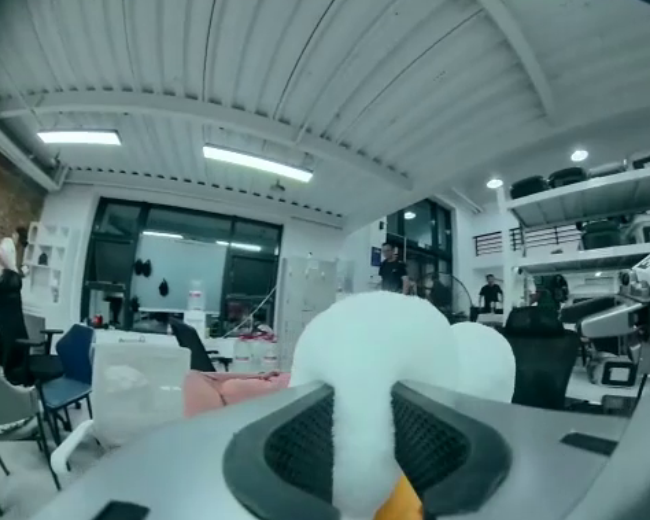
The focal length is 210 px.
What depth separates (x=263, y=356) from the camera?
298.7 centimetres

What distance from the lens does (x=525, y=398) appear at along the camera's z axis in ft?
1.95

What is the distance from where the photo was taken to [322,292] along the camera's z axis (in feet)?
9.86

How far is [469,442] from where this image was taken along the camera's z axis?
4.2 cm

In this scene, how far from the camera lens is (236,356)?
286.4 centimetres

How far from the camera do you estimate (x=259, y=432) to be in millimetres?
57
